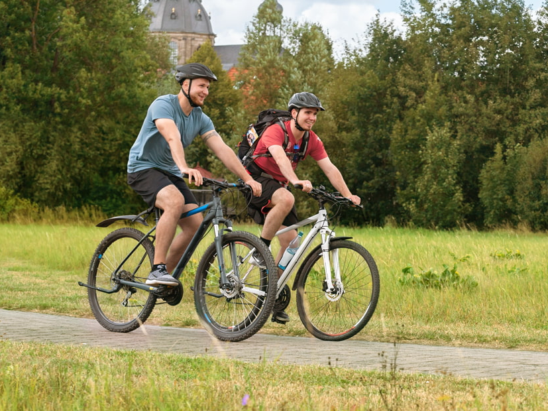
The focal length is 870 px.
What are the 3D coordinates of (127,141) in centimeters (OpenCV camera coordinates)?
(-717, -313, 4275)

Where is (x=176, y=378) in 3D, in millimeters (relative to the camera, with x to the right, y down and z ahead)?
(-521, 926, 4665)

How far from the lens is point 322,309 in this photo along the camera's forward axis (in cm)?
697

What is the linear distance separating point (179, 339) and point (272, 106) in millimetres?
44682

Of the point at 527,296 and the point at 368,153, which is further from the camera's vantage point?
the point at 368,153

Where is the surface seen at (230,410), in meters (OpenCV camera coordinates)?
(-0.18, 0.87, 3.69)

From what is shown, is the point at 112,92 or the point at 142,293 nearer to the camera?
the point at 142,293

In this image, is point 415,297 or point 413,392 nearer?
point 413,392

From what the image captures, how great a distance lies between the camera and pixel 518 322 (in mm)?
8633

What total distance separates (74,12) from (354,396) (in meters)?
36.9

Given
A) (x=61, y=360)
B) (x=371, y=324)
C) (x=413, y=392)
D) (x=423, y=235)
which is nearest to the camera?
(x=413, y=392)

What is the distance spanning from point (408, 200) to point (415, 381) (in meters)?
41.3

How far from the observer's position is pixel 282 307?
24.4 ft

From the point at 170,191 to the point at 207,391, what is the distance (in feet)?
10.1

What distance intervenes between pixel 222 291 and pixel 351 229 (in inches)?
1179

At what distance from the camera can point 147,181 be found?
7.08m

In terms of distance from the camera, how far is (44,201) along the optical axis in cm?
4011

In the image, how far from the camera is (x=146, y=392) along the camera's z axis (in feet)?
13.0

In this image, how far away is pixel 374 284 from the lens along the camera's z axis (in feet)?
21.9

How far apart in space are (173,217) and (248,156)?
1121 millimetres

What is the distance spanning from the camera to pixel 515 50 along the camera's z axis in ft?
145

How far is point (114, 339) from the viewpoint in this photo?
6951 millimetres

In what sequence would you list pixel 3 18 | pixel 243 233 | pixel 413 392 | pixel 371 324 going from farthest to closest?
pixel 3 18
pixel 371 324
pixel 243 233
pixel 413 392
